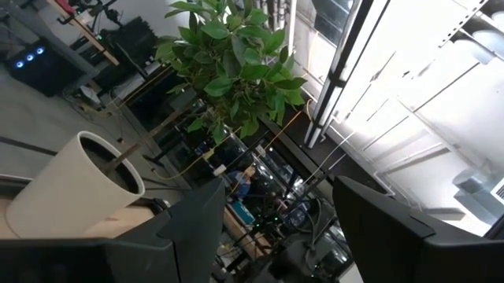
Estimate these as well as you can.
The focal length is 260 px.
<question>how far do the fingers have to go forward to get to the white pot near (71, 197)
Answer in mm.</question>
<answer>200 mm in the pointing direction.</answer>
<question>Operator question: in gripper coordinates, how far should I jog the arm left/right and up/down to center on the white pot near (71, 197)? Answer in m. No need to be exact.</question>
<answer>In the gripper frame, pointing the fingers straight at the white pot near (71, 197) calls for a shift of 0.26 m left and 0.13 m down.</answer>
